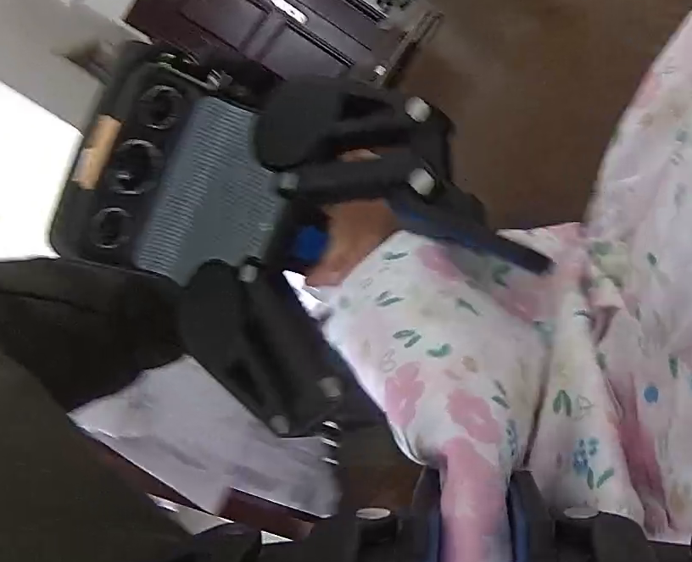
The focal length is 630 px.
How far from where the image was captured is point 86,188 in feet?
0.879

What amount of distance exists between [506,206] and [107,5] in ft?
16.027

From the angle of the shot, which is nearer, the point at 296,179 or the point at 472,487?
the point at 472,487

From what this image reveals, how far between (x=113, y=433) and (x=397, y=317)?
91.3 centimetres

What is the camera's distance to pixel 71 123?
3.190 metres

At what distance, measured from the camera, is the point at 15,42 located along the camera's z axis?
11.070ft

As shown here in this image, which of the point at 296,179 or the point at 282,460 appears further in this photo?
the point at 282,460

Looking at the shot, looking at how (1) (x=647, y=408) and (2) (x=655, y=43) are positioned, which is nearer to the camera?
(1) (x=647, y=408)

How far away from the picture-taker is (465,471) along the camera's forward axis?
12.9cm

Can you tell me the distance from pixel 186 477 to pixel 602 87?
91.8 cm

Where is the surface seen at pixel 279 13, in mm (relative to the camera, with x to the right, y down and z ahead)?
(-598, -2093, 4696)

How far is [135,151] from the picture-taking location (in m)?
0.271

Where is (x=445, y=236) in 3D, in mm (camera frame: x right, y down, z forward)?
(35, -16, 221)

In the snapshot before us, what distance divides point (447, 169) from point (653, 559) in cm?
18.0

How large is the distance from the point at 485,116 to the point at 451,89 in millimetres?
118

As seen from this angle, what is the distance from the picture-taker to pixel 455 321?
7.18 inches

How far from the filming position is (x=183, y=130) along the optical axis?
0.914 ft

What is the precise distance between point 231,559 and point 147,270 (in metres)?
0.234

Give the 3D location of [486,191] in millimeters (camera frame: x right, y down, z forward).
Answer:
(76, -50, 344)

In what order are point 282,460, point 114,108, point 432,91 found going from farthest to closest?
point 282,460, point 432,91, point 114,108

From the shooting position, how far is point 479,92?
44.5cm

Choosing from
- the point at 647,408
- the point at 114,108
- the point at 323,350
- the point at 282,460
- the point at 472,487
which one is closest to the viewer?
the point at 472,487

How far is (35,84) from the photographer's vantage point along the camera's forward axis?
10.454ft
